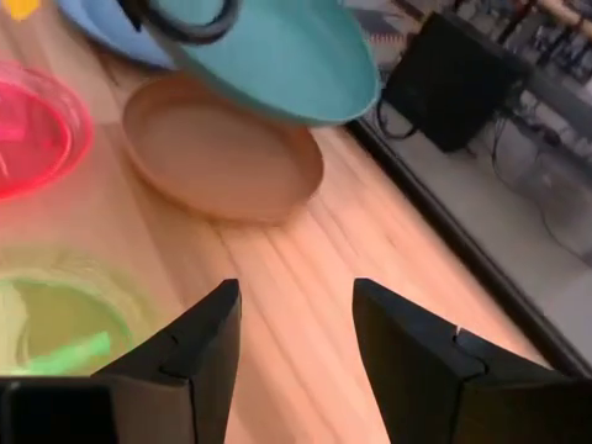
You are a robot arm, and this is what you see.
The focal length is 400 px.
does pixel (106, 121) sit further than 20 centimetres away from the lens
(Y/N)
Y

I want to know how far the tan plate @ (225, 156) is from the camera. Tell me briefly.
36.5 centimetres.

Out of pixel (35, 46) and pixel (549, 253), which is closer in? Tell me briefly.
Pixel (35, 46), it seems.

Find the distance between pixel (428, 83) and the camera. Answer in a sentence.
I'd estimate 222.7 centimetres.

